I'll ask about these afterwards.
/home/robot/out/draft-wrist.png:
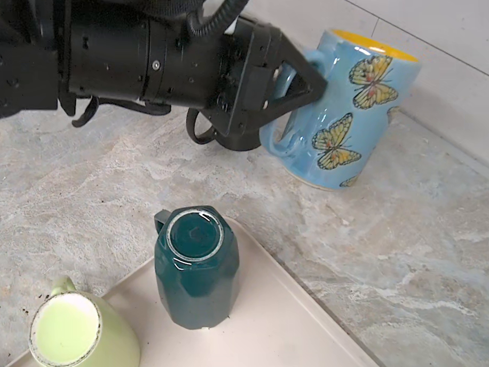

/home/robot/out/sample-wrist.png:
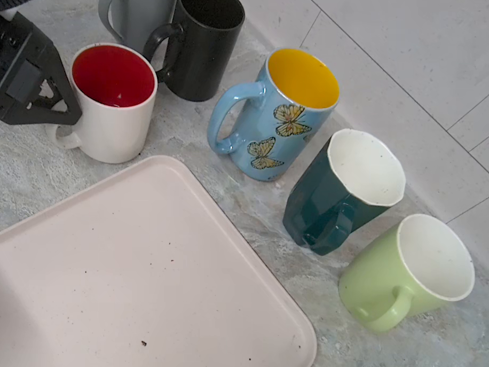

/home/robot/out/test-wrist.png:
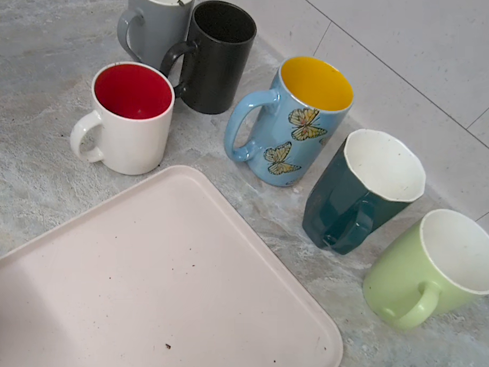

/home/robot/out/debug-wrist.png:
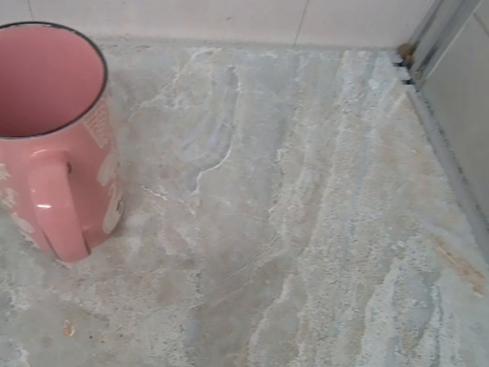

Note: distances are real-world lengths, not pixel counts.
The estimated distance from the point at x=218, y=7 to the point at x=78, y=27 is 0.16m.
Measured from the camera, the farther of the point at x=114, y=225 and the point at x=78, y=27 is the point at x=78, y=27.
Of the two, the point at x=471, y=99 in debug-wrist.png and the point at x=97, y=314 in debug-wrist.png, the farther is the point at x=471, y=99 in debug-wrist.png.
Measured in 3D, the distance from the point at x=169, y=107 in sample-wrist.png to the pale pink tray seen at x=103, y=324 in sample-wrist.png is 0.28m.
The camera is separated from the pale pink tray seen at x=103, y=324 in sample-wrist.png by 0.30m.
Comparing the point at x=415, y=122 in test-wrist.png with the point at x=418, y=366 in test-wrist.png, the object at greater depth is the point at x=415, y=122 in test-wrist.png.
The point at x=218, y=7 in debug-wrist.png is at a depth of 0.45m.
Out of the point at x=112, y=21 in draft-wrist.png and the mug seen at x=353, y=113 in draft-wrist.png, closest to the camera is the point at x=112, y=21 in draft-wrist.png.
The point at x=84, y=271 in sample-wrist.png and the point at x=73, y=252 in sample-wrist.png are 0.02m apart.
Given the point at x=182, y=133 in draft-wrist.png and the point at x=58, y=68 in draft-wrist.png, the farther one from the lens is the point at x=182, y=133 in draft-wrist.png.
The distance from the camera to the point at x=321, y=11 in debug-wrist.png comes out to 0.48m.
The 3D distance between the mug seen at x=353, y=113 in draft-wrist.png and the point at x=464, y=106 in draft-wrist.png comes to 0.27m.
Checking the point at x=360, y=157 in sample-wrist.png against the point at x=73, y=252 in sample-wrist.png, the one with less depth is the point at x=73, y=252 in sample-wrist.png.
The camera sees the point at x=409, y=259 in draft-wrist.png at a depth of 0.42m.
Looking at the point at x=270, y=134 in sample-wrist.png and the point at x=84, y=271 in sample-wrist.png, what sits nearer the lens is the point at x=84, y=271 in sample-wrist.png.
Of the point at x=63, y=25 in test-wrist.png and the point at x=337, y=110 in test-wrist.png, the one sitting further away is the point at x=63, y=25 in test-wrist.png.
